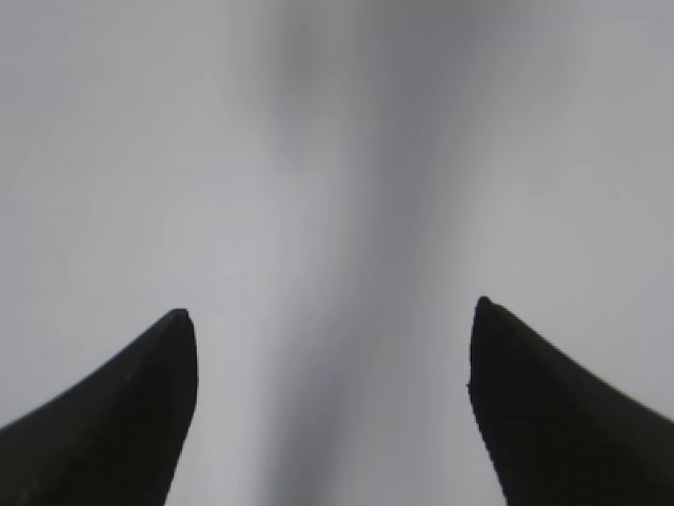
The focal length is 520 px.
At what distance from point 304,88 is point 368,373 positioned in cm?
16.3

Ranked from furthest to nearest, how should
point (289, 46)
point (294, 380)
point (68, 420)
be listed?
point (294, 380) > point (289, 46) > point (68, 420)

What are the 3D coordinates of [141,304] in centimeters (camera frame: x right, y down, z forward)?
(-10.9, 3.9, 28.7)

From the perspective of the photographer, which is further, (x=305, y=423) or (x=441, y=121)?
(x=305, y=423)

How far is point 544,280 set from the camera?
0.288 meters

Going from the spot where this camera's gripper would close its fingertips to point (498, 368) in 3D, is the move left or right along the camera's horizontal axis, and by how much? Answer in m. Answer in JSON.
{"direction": "right", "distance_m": 0.033}

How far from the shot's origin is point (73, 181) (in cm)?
26.9

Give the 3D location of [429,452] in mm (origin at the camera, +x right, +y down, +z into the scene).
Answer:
(54, 132, 315)

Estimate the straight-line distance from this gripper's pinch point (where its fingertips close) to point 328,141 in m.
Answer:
0.162

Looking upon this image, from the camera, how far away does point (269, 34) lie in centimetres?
25.2

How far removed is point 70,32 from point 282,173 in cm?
12.1

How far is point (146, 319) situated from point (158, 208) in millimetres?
65

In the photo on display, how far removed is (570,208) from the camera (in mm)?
277

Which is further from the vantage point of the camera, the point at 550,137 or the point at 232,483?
the point at 232,483

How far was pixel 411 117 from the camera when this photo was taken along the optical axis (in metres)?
0.263

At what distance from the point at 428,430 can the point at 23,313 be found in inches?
9.45

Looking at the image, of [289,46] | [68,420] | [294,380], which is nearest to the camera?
[68,420]

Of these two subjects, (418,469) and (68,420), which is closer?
(68,420)

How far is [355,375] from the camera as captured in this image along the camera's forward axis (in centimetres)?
30.1

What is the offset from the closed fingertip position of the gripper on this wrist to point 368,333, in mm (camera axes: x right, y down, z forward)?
(18, 31, 173)

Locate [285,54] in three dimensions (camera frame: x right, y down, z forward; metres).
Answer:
(-0.026, -0.088, 0.254)

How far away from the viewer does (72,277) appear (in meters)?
0.283

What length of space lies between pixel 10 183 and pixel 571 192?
0.293 meters

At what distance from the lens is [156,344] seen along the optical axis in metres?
0.098

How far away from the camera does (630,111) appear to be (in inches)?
10.41

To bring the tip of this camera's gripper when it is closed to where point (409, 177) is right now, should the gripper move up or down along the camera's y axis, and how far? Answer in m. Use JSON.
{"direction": "up", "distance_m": 0.055}

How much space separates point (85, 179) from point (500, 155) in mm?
215
